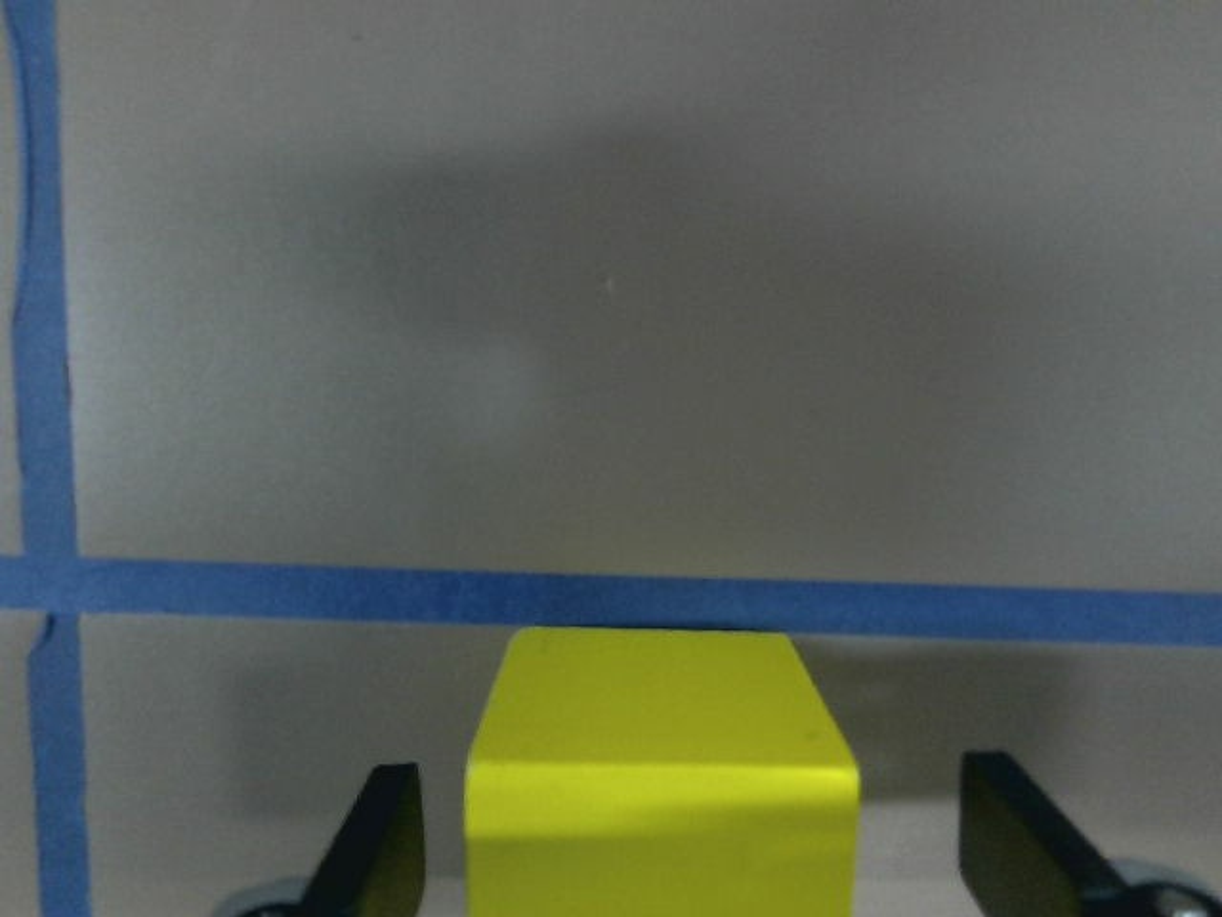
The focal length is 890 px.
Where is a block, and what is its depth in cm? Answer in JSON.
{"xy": [659, 772], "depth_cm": 11.1}
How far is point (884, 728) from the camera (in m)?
0.164
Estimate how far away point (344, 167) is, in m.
0.151
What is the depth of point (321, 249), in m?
0.152
